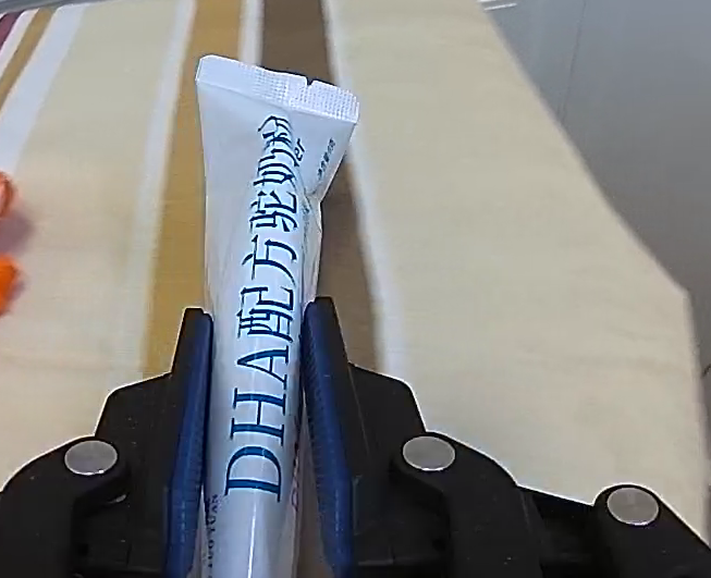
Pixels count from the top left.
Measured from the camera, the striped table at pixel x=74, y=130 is 230 mm away.
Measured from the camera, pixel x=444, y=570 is 69 mm away.
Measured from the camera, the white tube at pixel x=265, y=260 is 120 mm away.
